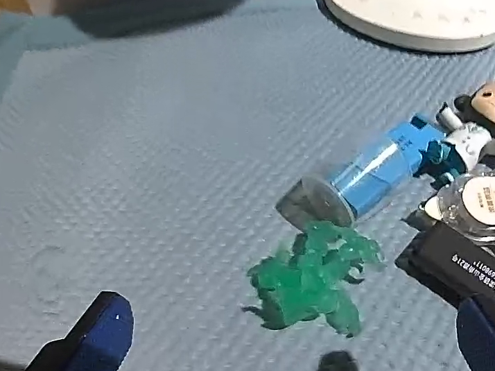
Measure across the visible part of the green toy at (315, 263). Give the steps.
Actual size ≈ 4.1 cm
Opposite edges: (310, 320), (320, 221)
Size in the image = √((320 - 310)² + (320 - 221)²) = 100 px
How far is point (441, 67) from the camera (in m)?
0.27
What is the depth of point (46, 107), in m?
0.25
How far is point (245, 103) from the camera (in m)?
0.25
